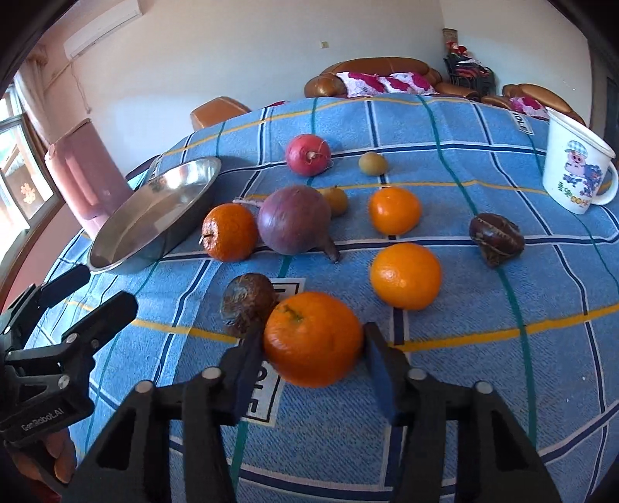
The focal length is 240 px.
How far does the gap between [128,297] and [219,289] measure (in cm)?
7.4

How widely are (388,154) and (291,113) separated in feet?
0.494

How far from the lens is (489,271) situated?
0.128 m

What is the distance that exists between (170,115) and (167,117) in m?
0.032

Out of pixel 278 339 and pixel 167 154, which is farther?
pixel 167 154

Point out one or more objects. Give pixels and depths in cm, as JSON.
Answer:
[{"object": "counter", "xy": [503, 348], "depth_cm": 9.3}, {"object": "dark brown fruit", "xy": [248, 304], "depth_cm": 12.6}]

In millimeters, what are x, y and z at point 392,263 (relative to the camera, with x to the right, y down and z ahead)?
(42, -2, 119)

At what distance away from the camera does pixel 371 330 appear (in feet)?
0.339

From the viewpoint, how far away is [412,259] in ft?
0.377

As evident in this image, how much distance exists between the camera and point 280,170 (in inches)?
11.03

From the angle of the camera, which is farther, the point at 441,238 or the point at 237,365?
the point at 441,238

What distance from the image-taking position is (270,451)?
91mm

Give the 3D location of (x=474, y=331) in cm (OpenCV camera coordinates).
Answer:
(9.0, 3.6, 10.6)

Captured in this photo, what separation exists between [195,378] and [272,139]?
313mm

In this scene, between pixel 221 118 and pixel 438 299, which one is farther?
pixel 221 118

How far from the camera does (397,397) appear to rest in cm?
6.4

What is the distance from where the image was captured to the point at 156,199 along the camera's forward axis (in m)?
0.327

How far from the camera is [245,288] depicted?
13.1 cm
